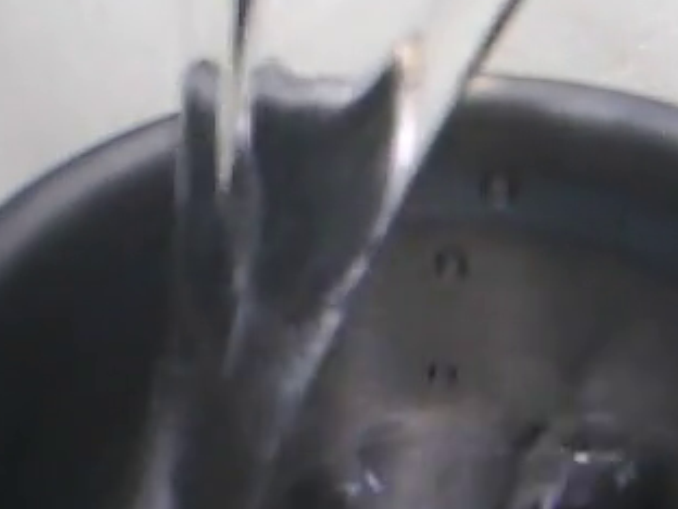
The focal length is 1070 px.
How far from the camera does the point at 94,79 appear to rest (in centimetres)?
30.4

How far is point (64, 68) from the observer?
30.9 centimetres

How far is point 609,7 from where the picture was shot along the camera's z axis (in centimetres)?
35.8

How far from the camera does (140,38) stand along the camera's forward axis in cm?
32.7

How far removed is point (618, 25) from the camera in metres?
0.346

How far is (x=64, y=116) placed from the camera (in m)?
0.285

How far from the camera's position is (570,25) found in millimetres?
345

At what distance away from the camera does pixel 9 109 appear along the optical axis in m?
0.287

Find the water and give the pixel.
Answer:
[274,190]
